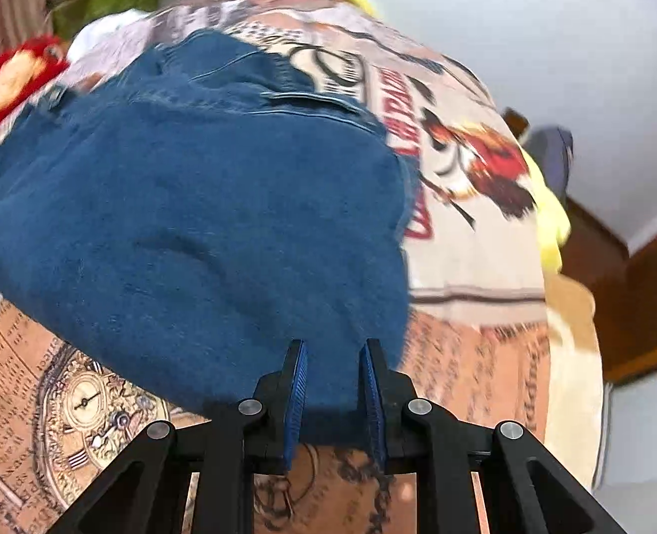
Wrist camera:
What's farther from the viewpoint: the surface at (486, 435) or the surface at (309, 118)?
the surface at (309, 118)
Could you estimate how far the jeans at (192, 230) is from the camera?
0.154 m
Tell me how far it is between the jeans at (192, 230) and the surface at (470, 220).
0.221 m
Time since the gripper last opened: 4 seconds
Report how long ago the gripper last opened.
4 seconds ago.
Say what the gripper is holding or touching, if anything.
The gripper's jaws are open and don't appear to be holding anything, though they are right by the edge of the blue denim, and I can't tell whether they touch it.
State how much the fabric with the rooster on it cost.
Can't tell its price from the photo.
Please compare the surface at (126, 168) and the surface at (470, 220) and say which is nearer to the camera.
the surface at (126, 168)
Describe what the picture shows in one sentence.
A black two-fingered gripper is over a piece of blue denim clothing lying on a pile of printed fabrics, including one with a rooster and one with script writing and a clock face.
